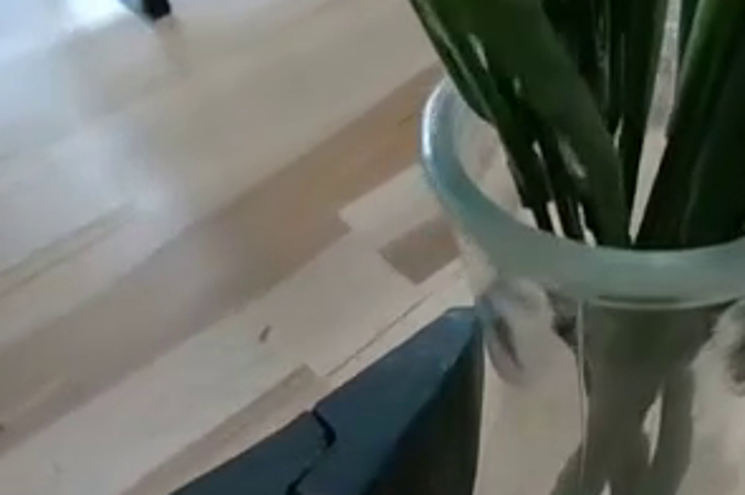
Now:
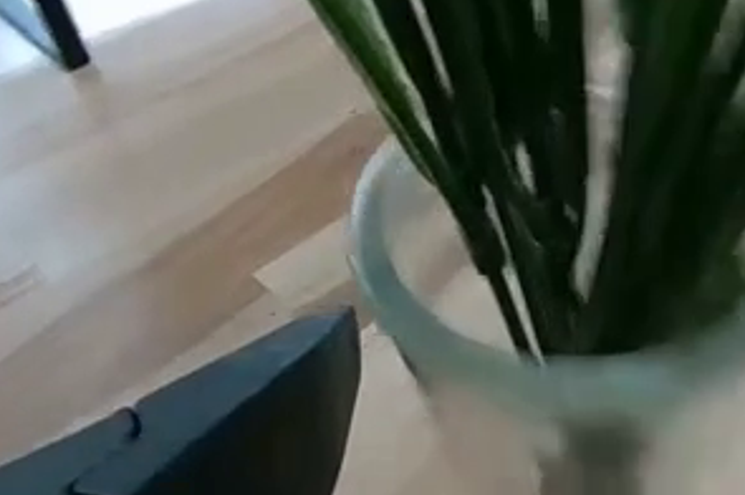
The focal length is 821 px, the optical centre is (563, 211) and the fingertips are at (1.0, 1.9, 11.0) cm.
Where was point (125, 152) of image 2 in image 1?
[210, 98]
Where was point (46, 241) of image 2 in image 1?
[140, 179]
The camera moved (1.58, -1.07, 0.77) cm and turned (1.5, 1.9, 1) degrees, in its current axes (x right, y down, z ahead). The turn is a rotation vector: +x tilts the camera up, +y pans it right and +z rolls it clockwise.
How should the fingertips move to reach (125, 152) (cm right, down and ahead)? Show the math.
Match in image 1: (210, 98)
Lens distortion: small
Corrected for the turn = (210, 98) rotated by (-1.5, -1.9, -1) degrees = (177, 125)
Disparity in x = 177 - 125 = 52 px
Pixels from centre = 177 - 563 = -386 px
Depth = (focal length * move right - pixels from centre * move ahead) / disparity = (821 * 1.58 - (-386) * 0.77) / 52 = (1297.18 - (-297.22)) / 52 = 1594.4 / 52 = 30.7 cm
Right of the camera ~ -16.5 cm
Down from the camera ~ -2.2 cm
Offset = (right, down, depth) - fingertips = (-16.5, -2.2, 30.7) - (1.0, 1.9, 11.0) = (-17.5, -4.1, 19.7) cm
Would closing now pinch that exact spot? no
